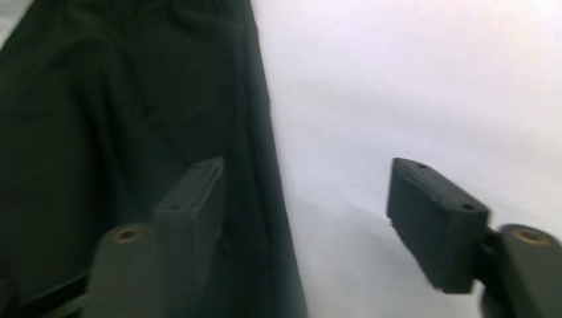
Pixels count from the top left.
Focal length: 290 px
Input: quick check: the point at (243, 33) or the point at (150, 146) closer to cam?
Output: the point at (150, 146)
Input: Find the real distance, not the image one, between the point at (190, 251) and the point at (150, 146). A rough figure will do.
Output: 11cm
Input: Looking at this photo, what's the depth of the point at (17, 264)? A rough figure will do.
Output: 13cm
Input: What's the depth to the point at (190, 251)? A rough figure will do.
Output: 6cm
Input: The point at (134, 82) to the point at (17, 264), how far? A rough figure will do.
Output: 11cm
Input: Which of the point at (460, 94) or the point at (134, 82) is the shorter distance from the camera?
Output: the point at (460, 94)
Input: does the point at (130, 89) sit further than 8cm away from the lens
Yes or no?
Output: yes
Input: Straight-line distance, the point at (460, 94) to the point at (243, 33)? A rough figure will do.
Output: 13cm
